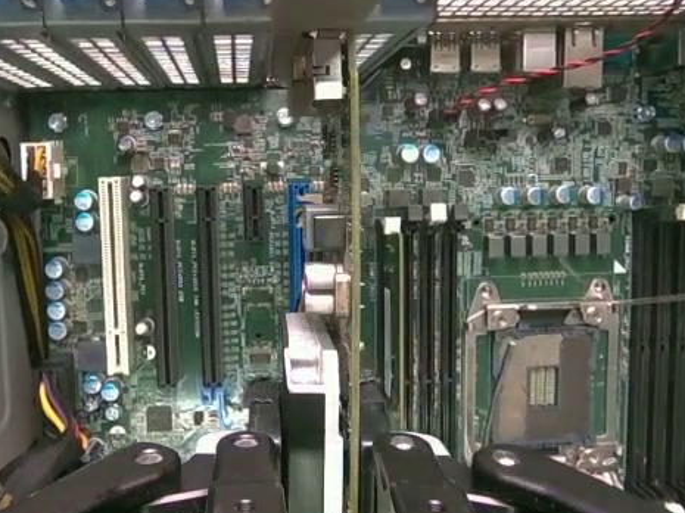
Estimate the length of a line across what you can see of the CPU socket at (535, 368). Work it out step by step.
Actual size: about 7.6 cm
Edges: (464, 369), (617, 367)
Size in pixels = sqrt((617 - 464)^2 + (369 - 367)^2) = 153 px
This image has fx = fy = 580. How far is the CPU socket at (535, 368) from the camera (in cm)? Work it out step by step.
Distance = focal length * actual size / size in pixels = 580 * 7.6 / 153 = 28.8 cm
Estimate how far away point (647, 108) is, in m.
0.27
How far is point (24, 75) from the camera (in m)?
0.21
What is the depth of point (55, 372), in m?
0.24
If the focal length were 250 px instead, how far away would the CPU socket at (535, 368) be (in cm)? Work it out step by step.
Distance = focal length * actual size / size in pixels = 250 * 7.6 / 153 = 12.4 cm
